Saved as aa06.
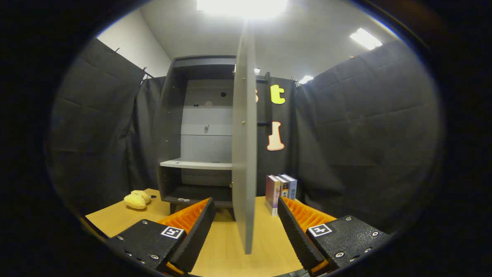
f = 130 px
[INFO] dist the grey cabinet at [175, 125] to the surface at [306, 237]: 790 mm
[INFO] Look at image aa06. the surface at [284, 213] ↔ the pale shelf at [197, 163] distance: 535 mm
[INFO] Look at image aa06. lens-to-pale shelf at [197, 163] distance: 575 mm
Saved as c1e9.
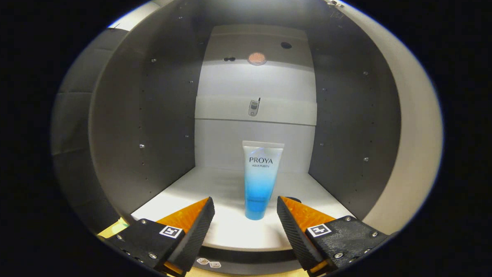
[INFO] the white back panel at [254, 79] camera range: 342 mm
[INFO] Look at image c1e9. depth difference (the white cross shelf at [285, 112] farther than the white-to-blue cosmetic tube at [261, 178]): 198 mm
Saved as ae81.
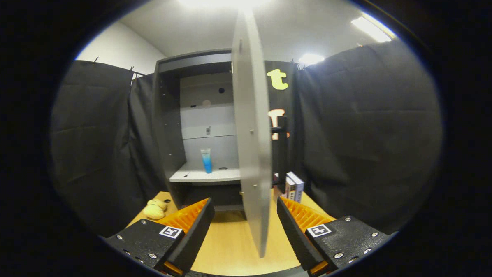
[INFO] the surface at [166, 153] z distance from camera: 538 mm
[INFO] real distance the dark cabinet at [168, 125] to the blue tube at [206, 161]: 274 mm
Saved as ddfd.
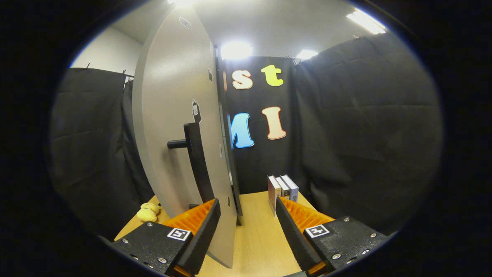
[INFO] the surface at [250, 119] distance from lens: 1093 mm
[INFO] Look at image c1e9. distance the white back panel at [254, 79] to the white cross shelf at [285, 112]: 134 mm
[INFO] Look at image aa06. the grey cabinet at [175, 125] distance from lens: 691 mm
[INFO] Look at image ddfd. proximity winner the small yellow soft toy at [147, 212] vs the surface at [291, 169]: the small yellow soft toy at [147, 212]
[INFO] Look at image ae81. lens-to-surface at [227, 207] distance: 573 mm
